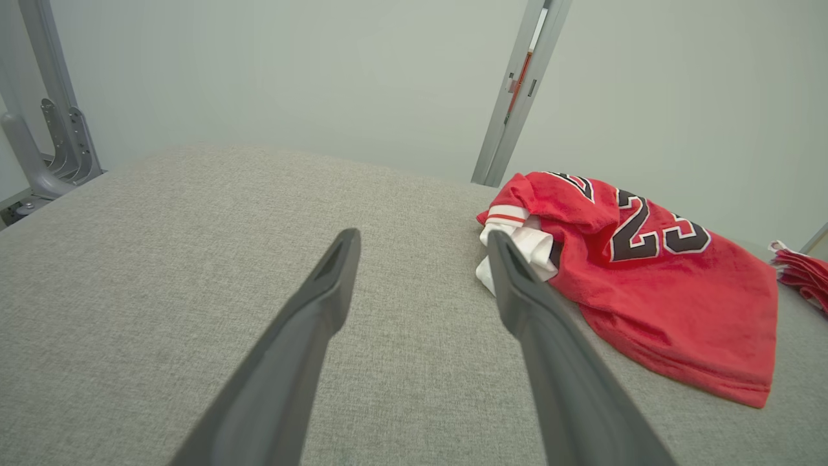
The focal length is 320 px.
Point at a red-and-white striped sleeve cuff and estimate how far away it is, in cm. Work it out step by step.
Location: (504, 214)
Opposite edges: (488, 213), (527, 217)
Size in the image = sqrt((527 - 488)^2 + (217 - 213)^2) = 39 px
Actual size ≈ 3.4 cm
Distance = focal length * actual size / size in the image = 320 * 3.4 / 39 = 27.9 cm
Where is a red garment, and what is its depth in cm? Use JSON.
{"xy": [674, 292], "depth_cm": 27.5}
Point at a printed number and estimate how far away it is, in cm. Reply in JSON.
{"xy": [682, 243], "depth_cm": 28.2}
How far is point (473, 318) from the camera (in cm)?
24.3
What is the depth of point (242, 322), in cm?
20.6
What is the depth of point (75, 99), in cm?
70.6
